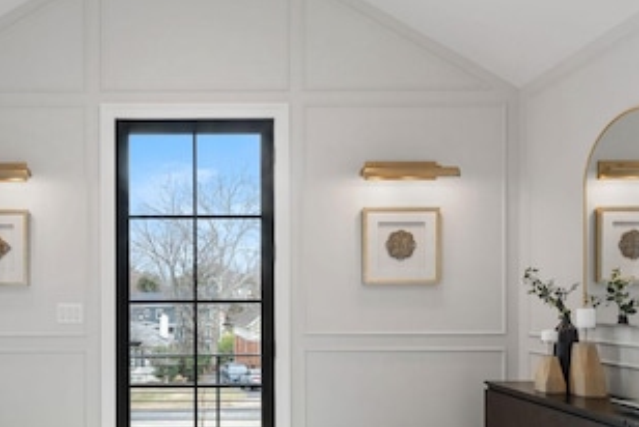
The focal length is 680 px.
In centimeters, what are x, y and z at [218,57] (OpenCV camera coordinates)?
(-62, -92, 414)

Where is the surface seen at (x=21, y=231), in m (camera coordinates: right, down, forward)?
(-1.73, 0.09, 3.74)

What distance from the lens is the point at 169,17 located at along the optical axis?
411cm

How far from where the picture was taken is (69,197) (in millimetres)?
3863

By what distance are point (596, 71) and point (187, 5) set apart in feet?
7.31

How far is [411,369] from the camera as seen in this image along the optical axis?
4120 millimetres

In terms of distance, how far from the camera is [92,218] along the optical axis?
3871 mm

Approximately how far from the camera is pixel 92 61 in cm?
400

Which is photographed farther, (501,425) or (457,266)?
(457,266)

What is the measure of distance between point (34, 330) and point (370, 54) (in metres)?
2.59

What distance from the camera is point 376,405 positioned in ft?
13.3

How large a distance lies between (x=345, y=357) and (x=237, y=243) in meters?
0.94

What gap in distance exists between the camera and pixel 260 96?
4.15 m

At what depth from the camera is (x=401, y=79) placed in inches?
170

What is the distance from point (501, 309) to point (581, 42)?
1.49 metres

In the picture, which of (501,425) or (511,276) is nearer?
(501,425)

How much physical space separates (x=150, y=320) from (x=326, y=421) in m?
1.22

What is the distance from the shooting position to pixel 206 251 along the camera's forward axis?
4.07 meters

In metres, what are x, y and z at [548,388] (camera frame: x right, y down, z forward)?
(1.06, 0.84, 3.36)

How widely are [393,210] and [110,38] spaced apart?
1.96 metres
